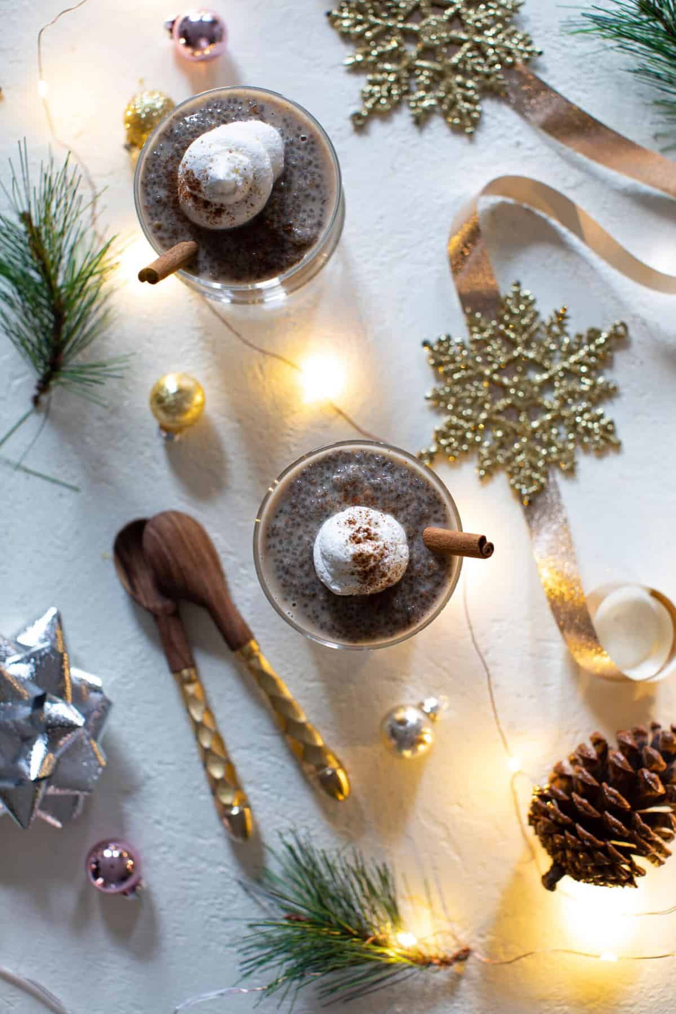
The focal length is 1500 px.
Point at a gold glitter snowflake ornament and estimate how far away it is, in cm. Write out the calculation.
Pixel: (522, 394)
Endpoints: (421, 452), (625, 337)
Size in pixels = √((625 - 421)² + (452 - 337)²) = 234 px
Real size ≈ 10.0 cm
Depth = focal length · real size / size in pixels = 1500 · 10.0 / 234 = 64.1 cm
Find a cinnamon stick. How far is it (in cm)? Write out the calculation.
Pixel: (458, 543)
Endpoints: (423, 537), (493, 551)
Size in pixels = √((493 - 423)² + (551 - 537)²) = 71 px
Real size ≈ 2.6 cm
Depth = focal length · real size / size in pixels = 1500 · 2.6 / 71 = 54.9 cm
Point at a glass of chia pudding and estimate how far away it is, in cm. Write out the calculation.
Pixel: (241, 192)
Endpoints: (182, 103), (302, 284)
Size in pixels = √((302 - 182)² + (284 - 103)²) = 217 px
Real size ≈ 8.6 cm
Depth = focal length · real size / size in pixels = 1500 · 8.6 / 217 = 59.4 cm
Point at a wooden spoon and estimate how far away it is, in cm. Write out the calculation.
Pixel: (186, 679)
Endpoints: (125, 527), (247, 837)
Size in pixels = √((247 - 125)² + (837 - 527)²) = 333 px
Real size ≈ 14.0 cm
Depth = focal length · real size / size in pixels = 1500 · 14.0 / 333 = 63.1 cm
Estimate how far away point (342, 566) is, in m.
0.561
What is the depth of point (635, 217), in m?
0.650
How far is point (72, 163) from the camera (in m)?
0.651
